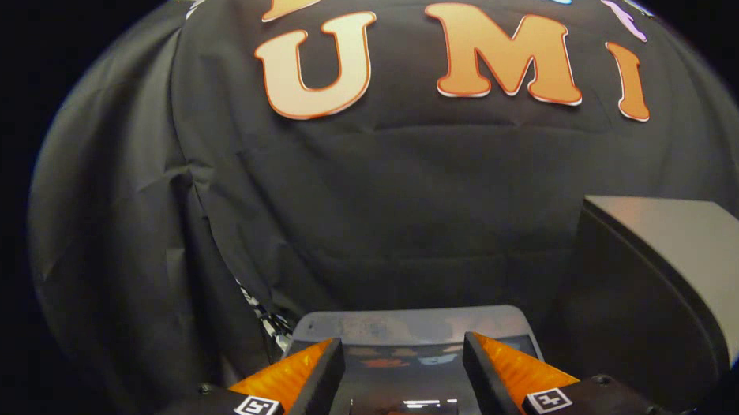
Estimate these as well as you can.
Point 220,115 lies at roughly 25 inches from the camera.
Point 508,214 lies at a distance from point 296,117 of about 25 inches.
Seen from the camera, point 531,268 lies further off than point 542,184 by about 4 inches.
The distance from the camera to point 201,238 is 25 inches.
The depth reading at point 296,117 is 24 inches.
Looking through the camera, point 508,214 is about 24 inches away.
